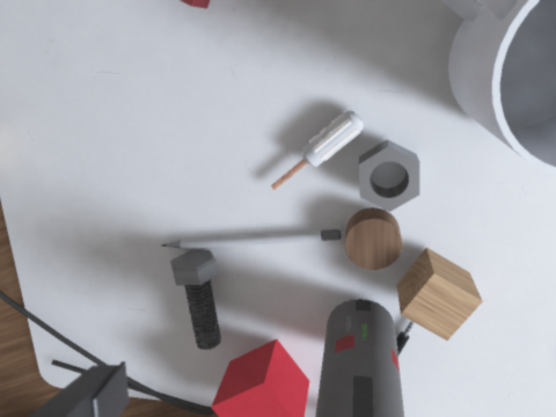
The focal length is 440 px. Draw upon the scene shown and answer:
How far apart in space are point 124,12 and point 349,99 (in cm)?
15.5

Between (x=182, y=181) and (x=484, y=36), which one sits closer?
(x=484, y=36)

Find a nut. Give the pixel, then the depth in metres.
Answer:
[395, 192], 0.289 metres

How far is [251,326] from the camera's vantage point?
365mm

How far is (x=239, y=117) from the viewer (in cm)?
30.3

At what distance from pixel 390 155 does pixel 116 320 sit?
27.0 centimetres

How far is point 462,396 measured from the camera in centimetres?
35.5

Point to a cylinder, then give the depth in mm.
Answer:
(373, 239), 295 mm

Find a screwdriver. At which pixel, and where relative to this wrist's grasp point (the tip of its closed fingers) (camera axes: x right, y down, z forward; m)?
(327, 143), offset (0.014, -0.083, 0.176)

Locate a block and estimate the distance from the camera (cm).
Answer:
(437, 294), 28.3 cm

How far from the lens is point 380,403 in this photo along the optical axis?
0.24m

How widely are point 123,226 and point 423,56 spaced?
0.25 meters

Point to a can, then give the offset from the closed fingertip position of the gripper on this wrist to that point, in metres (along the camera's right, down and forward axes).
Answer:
(360,363), offset (0.033, 0.054, 0.162)

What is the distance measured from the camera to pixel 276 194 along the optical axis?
0.32 meters

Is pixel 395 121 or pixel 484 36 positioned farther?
pixel 395 121

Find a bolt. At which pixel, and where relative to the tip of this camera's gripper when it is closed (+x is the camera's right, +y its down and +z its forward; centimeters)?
(199, 294), offset (-7.6, 2.4, 22.8)

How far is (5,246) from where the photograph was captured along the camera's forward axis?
0.38 metres

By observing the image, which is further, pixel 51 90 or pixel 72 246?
pixel 72 246

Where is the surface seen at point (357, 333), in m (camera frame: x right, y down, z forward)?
(0.054, 0.084, 0.295)

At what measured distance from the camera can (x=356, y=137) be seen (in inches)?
11.53

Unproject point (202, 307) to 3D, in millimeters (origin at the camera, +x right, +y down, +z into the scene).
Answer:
(-57, 75, 338)

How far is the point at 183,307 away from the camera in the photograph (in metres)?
0.37

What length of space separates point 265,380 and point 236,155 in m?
0.16
